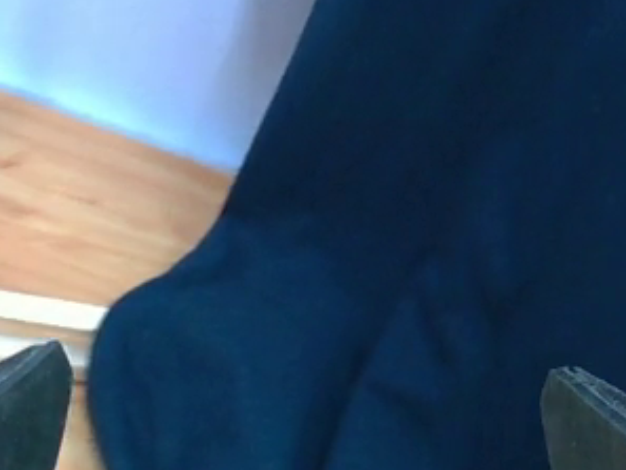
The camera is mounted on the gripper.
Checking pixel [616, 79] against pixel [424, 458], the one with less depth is pixel [616, 79].
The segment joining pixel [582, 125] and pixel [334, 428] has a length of 17.8 cm.
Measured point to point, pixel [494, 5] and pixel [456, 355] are 15.7 cm apart.
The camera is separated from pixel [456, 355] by 38.0 cm.
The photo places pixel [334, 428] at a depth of 39.0 cm.
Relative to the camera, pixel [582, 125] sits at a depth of 33.3 cm.
